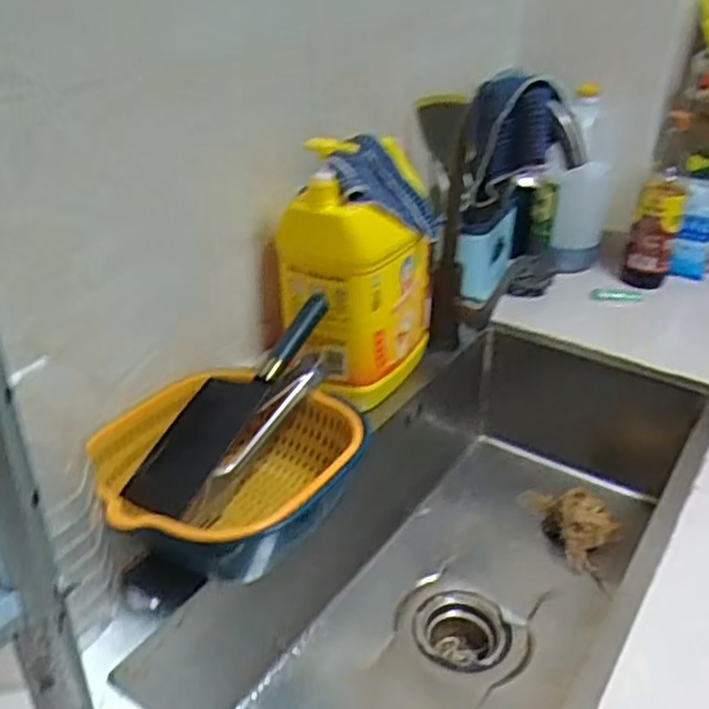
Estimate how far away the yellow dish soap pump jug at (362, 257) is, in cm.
85.5
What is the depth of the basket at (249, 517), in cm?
70.6
